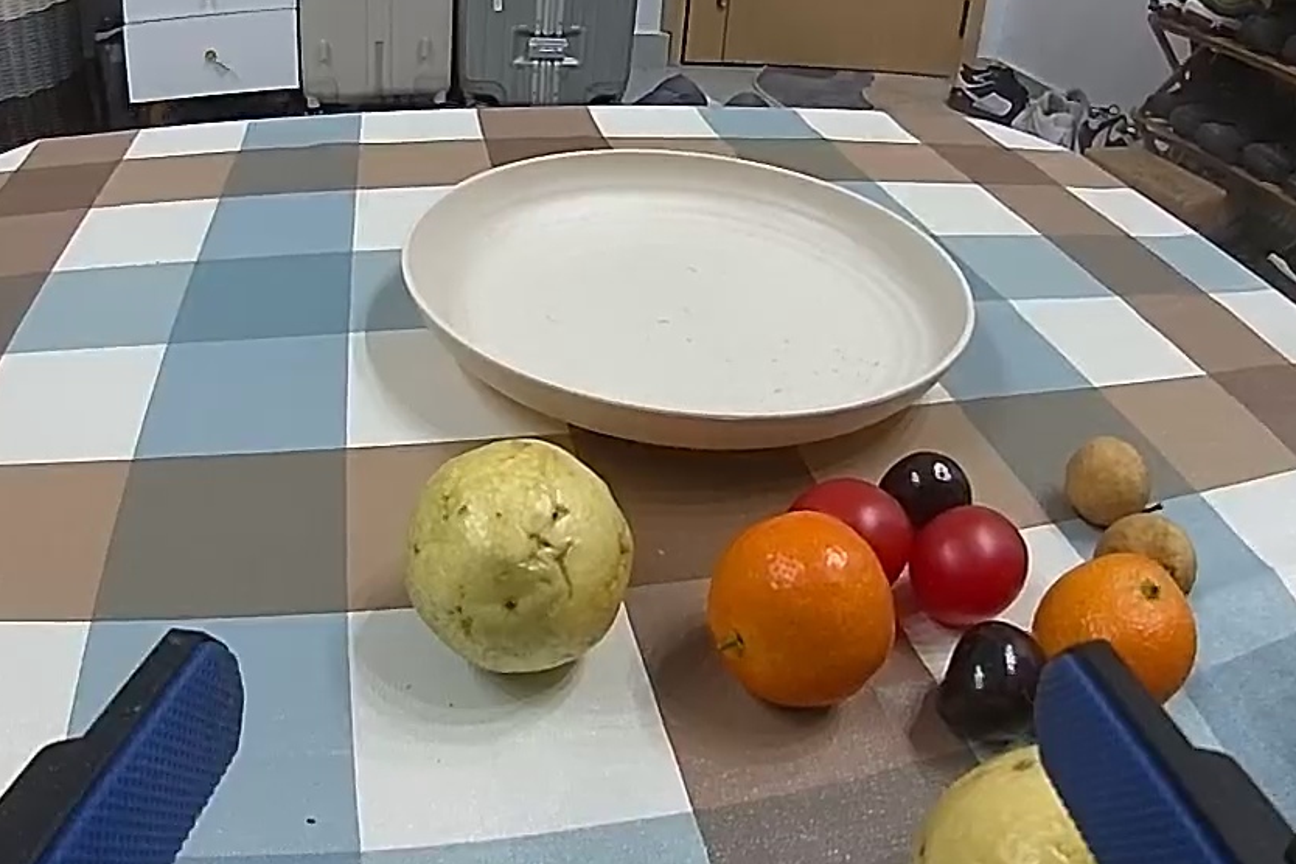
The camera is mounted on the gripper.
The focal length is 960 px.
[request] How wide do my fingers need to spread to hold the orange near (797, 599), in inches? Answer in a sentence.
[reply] A grasp on the orange near (797, 599) requires a jaw opening of about 1.5 inches.
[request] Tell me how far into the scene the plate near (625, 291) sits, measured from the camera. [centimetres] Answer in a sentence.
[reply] Looking through the camera, the plate near (625, 291) is about 35.0 centimetres away.
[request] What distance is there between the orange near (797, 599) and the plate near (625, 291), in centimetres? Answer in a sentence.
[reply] distance from the orange near (797, 599) to the plate near (625, 291) is roughly 18.7 centimetres
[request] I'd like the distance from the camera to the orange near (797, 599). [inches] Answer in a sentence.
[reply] The range from the camera to the orange near (797, 599) is 7.1 inches.
